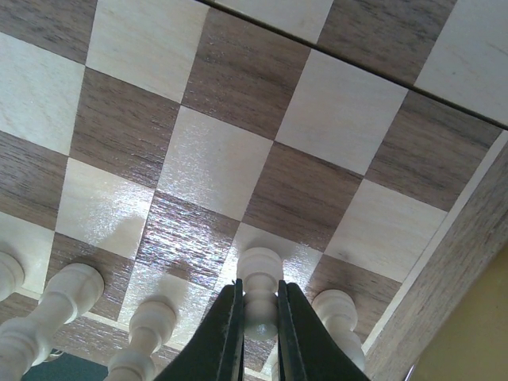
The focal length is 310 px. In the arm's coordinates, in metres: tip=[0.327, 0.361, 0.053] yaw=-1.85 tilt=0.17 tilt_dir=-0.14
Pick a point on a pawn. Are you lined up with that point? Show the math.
Pawn: at (259, 265)
Where the gripper would land: (259, 299)
Offset right in the picture ≈ 0.000 m
Offset up in the picture ≈ 0.007 m
Picture right, in the arm's axes = (cos(yaw), sin(yaw)) = (cos(-1.85), sin(-1.85)) = (-0.276, -0.961)
Picture up, in the arm's axes = (-sin(yaw), cos(yaw)) = (0.961, -0.276)
Move = offset right × picture right + offset up × picture up = 0.000 × (-0.276, -0.961) + 0.007 × (0.961, -0.276) = (0.007, -0.002) m
New position = tip + move = (0.327, 0.361) + (0.007, -0.002) = (0.334, 0.359) m
Length of the move = √(0.007² + (-0.002)²) = 0.007 m
Lined up (within 0.02 m)? 0.007 < 0.02, so yes
